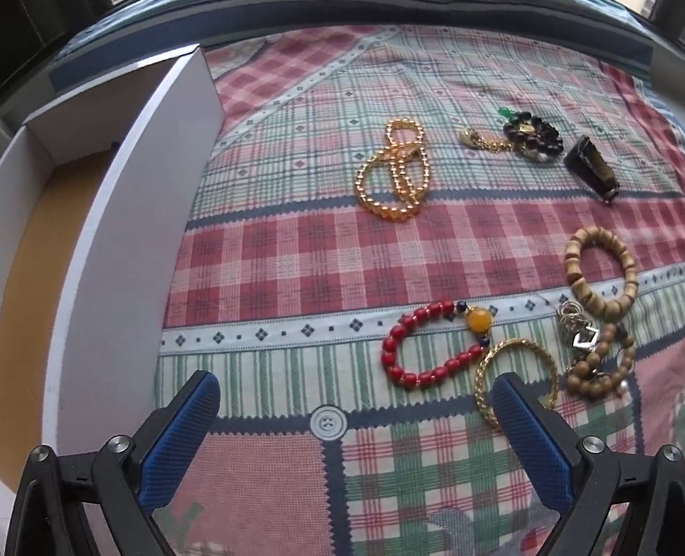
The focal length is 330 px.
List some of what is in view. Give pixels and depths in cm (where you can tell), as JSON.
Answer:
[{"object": "white box", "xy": [108, 249], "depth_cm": 16.1}, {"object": "gold bangle", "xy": [481, 372]}]

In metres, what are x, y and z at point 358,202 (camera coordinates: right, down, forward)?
(0.013, -0.060, 0.255)

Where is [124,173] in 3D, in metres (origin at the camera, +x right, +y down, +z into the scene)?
(-0.140, -0.067, 0.168)

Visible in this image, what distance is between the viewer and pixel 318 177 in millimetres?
268

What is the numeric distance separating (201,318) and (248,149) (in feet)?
0.548

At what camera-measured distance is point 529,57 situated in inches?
13.92

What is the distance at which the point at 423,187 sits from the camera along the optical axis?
0.248 meters

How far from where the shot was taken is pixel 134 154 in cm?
17.6

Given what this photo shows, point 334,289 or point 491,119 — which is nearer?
point 334,289

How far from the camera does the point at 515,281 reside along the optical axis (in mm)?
221

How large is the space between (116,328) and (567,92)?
560 mm

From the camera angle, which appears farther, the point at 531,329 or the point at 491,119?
the point at 491,119

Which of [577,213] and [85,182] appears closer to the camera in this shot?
[577,213]

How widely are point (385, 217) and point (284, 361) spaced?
0.429 feet

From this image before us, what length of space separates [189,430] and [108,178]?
168 mm

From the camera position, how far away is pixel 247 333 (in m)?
0.219

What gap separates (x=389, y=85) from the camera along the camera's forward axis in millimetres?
319

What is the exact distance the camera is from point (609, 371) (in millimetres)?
185
